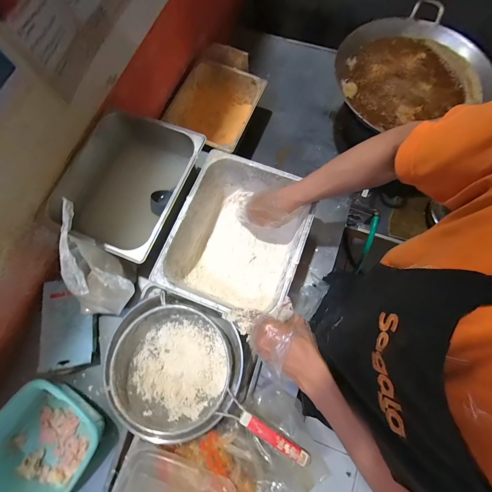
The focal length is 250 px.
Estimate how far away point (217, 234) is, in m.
0.501
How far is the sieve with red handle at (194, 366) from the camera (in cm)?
49.1
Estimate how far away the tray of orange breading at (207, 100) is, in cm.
89.6
